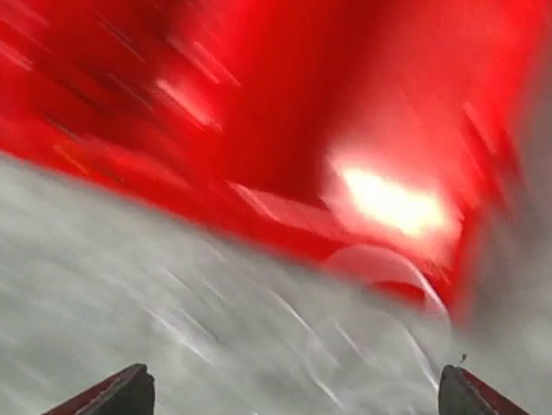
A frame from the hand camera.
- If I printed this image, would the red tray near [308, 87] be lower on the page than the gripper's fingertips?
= no
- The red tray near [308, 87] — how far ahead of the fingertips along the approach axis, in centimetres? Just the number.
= 19.2
